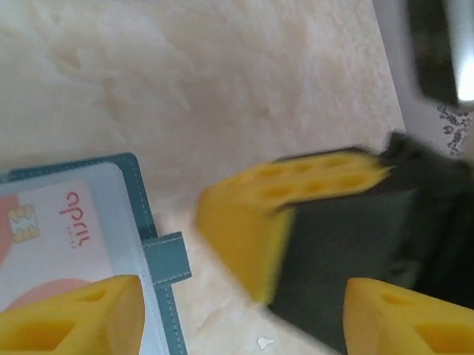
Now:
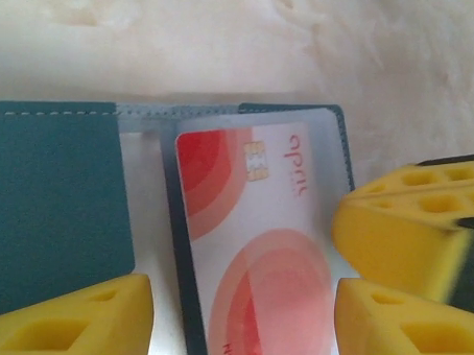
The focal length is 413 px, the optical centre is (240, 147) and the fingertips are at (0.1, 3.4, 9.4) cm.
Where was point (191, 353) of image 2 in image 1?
out of view
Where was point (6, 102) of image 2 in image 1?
out of view
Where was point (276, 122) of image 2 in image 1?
[47, 184]
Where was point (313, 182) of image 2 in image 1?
[98, 231]
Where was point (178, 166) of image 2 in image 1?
out of view
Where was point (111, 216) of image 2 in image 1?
out of view
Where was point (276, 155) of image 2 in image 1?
[49, 213]
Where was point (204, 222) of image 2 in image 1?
out of view
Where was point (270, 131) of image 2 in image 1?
[41, 193]
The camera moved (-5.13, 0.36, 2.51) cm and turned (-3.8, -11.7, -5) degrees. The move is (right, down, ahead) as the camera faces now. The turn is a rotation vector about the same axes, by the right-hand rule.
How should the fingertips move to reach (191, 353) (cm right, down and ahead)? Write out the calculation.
Same point in image 1: out of view, so can't triangulate
Depth ≈ 11.1 cm
Right of the camera = (x − centre x) × depth / focal length = (191 − 240) × 11.1 / 413 = -1.3 cm
Down from the camera = (y − centre y) × depth / focal length = (353 − 147) × 11.1 / 413 = 5.5 cm
From the fingertips = (right, down, depth) − fingertips = (-1.3, 5.5, 11.1) − (0.1, 3.4, 9.4) = (-1.4, 2.1, 1.7) cm
Between the fingers? no
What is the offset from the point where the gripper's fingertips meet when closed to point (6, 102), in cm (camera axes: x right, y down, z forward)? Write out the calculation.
Same point in image 1: out of view, so can't triangulate
Depth ≈ 8.5 cm
Right of the camera = (x − centre x) × depth / focal length = (6 − 240) × 8.5 / 413 = -4.8 cm
Down from the camera = (y − centre y) × depth / focal length = (102 − 147) × 8.5 / 413 = -0.9 cm
From the fingertips = (right, down, depth) − fingertips = (-4.8, -0.9, 8.5) − (0.1, 3.4, 9.4) = (-4.9, -4.3, -0.9) cm
Between the fingers? no
